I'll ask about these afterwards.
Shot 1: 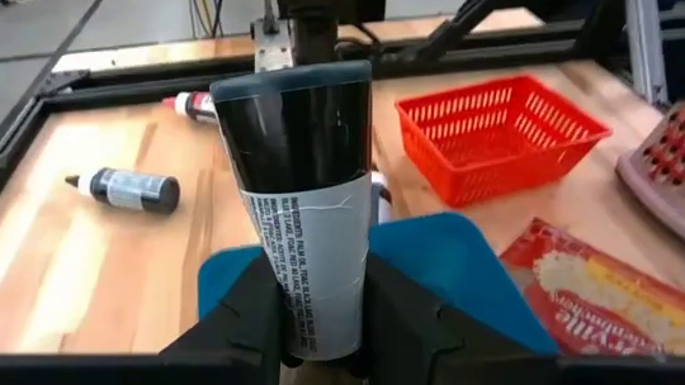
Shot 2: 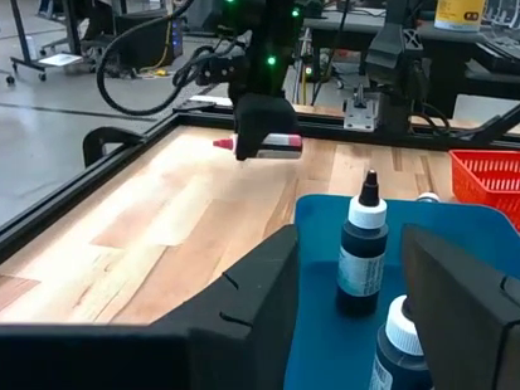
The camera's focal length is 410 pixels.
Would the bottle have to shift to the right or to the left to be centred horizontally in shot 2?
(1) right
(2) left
2

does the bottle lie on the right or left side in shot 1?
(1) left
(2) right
1

